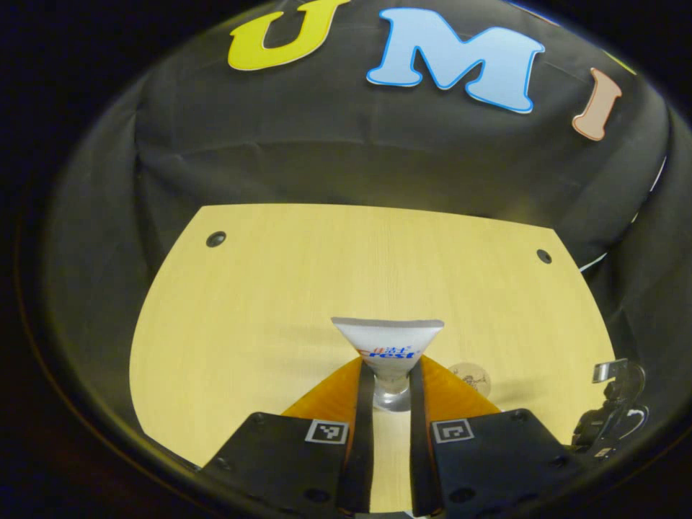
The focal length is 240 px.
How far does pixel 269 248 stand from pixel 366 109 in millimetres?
382

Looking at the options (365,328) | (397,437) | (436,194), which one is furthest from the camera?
(436,194)

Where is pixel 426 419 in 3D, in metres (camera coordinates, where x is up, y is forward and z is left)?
(-0.075, 0.069, -0.029)

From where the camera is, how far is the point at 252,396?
0.25m

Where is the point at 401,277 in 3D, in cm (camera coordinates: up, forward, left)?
(-3.8, 40.3, -9.8)

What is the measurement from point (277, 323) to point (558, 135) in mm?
796

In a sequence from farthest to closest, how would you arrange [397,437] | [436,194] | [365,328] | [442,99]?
[436,194] > [442,99] > [397,437] > [365,328]

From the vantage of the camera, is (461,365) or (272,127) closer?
(461,365)

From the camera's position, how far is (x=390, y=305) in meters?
0.36

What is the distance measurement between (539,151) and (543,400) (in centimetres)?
65.4

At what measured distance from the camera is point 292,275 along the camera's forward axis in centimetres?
40.5

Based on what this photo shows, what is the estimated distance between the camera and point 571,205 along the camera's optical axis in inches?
17.77

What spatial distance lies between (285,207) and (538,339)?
654 millimetres

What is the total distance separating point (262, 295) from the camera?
0.37 metres

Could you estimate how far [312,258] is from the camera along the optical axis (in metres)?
0.43

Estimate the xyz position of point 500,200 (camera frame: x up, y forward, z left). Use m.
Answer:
(0.196, 0.524, -0.427)

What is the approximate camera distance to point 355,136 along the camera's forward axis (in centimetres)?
44.4

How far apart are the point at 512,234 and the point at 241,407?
73.9 centimetres

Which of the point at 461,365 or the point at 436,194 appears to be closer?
the point at 461,365

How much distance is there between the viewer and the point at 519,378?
0.24m

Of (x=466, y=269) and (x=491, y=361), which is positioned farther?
(x=466, y=269)

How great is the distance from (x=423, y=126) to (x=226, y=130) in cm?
46.8

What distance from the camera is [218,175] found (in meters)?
0.54
